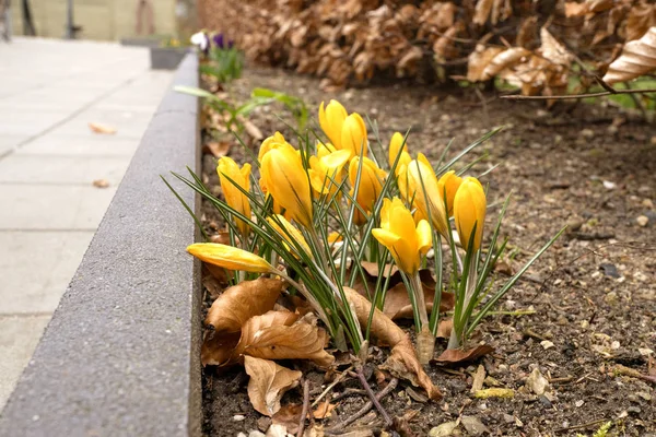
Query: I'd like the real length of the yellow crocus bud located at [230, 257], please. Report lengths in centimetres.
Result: 4.5
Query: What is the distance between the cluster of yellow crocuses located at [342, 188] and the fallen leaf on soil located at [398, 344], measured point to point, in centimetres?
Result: 9.3
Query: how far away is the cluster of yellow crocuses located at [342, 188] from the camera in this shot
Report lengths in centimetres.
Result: 57.2
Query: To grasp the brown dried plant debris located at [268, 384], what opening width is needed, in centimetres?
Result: 2.8
